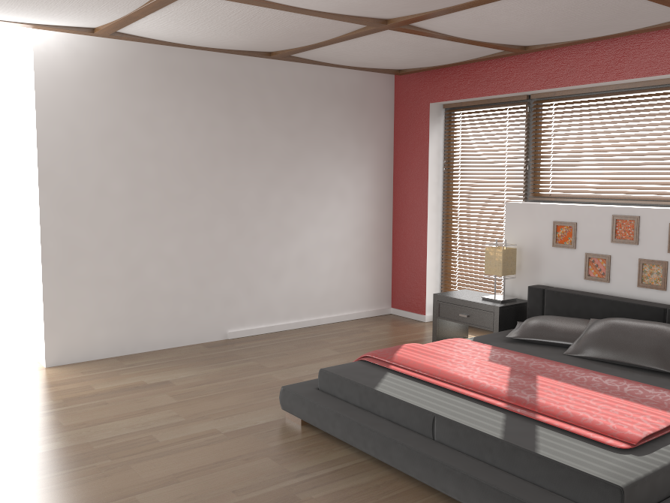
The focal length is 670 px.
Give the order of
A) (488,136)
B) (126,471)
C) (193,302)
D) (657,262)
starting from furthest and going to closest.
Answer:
(488,136) → (193,302) → (657,262) → (126,471)

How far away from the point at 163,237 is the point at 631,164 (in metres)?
3.63

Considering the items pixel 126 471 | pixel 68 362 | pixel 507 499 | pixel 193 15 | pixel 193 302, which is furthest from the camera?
pixel 193 302

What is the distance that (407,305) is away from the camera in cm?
672

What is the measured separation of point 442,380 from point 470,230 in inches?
115

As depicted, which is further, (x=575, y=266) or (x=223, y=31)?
(x=575, y=266)

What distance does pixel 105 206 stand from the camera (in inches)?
198

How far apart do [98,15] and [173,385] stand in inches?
94.1

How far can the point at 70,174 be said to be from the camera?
191 inches

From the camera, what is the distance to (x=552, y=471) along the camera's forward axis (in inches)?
102

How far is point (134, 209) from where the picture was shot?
5165mm

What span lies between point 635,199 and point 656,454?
2719 mm

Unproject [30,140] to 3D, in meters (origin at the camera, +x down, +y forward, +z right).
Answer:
(-0.81, 4.83, -2.23)

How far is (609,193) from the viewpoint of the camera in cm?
509

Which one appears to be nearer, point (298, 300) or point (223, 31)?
point (223, 31)

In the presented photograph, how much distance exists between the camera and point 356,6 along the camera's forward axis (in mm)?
3650

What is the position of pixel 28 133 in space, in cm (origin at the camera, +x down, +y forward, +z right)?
(-87, 487, -226)

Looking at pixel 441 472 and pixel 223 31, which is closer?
pixel 441 472

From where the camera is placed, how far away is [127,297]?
5198 millimetres

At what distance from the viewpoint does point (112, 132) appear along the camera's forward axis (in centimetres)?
500

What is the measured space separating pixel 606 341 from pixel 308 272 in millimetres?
2930

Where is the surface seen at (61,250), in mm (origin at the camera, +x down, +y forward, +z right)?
(-8, 4859, -2009)

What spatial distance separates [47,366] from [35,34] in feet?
7.81
